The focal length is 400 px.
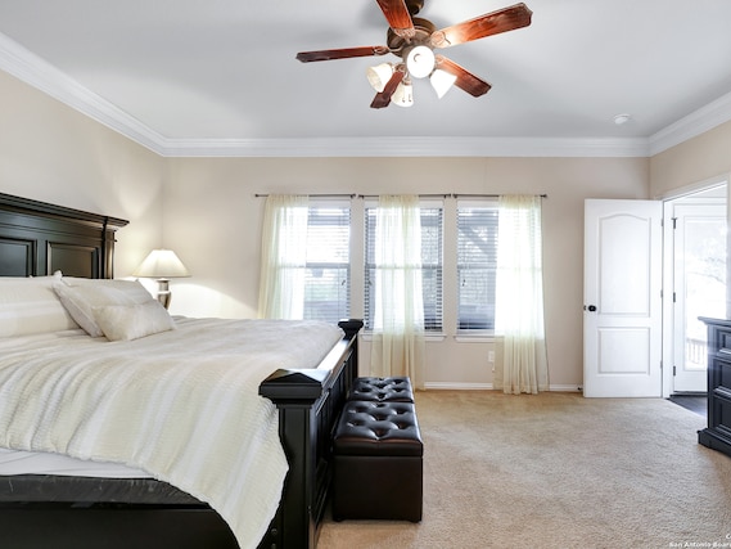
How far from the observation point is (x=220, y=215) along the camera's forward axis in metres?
4.50

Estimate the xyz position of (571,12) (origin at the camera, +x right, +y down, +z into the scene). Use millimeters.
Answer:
(1135, -1446, 2221)

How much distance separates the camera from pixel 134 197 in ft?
13.1

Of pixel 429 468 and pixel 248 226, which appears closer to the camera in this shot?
pixel 429 468

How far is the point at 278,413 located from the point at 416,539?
1.03m

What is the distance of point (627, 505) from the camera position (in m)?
2.11

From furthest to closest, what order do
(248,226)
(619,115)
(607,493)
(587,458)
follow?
1. (248,226)
2. (619,115)
3. (587,458)
4. (607,493)

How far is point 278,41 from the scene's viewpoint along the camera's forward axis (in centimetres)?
257

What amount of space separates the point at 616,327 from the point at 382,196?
2747mm

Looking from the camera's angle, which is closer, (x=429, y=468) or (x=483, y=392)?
(x=429, y=468)

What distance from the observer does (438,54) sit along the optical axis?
2.52 meters

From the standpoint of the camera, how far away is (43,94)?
9.65 ft

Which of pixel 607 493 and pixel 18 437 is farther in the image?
pixel 607 493

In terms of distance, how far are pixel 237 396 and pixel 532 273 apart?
3614 millimetres

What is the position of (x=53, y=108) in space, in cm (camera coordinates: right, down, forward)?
(-233, -124, 303)

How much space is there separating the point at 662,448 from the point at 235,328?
3092 millimetres

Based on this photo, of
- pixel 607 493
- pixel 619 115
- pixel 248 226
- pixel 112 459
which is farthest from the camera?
pixel 248 226

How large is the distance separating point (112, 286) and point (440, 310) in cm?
305

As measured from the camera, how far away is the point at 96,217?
3.29m

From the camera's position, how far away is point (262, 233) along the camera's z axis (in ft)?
14.5

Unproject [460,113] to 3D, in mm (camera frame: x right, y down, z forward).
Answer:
(852, -1438, 3612)

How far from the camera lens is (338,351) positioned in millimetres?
2279

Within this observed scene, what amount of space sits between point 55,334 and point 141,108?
2.35 metres
